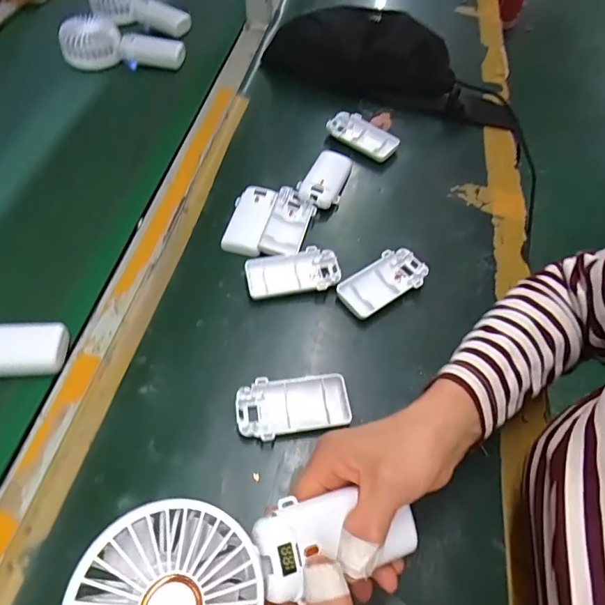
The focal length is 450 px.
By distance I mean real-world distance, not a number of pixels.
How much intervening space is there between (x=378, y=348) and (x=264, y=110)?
0.483 m

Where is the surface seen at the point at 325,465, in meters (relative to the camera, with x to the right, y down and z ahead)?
(0.014, 0.095, 0.262)

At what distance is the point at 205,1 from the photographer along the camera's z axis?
0.761 meters

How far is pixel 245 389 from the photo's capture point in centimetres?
38.3

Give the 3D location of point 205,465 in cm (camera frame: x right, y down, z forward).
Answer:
(-7.8, 13.1, 36.0)

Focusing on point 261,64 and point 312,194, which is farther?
point 261,64

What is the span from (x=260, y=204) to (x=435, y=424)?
1.098 ft

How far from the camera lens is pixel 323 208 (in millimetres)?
524

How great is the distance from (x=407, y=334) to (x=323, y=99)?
43.5cm

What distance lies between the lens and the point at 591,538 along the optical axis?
0.244 meters

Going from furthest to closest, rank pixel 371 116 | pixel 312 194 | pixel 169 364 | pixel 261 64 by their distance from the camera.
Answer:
pixel 261 64
pixel 371 116
pixel 312 194
pixel 169 364

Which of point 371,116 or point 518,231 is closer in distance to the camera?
point 518,231

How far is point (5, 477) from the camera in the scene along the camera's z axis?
1.159 feet

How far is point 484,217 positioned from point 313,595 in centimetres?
46.0

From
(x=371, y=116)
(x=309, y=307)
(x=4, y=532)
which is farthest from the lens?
(x=371, y=116)

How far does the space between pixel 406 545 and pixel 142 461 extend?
0.704 ft

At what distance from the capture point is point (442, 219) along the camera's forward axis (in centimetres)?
52.8

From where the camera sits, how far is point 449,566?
0.327m

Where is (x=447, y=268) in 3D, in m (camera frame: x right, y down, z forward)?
(0.156, -0.036, 0.482)

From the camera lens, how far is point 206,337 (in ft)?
1.408

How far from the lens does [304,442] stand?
373 millimetres

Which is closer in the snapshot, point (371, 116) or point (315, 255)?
point (315, 255)

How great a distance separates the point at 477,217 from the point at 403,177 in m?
0.108
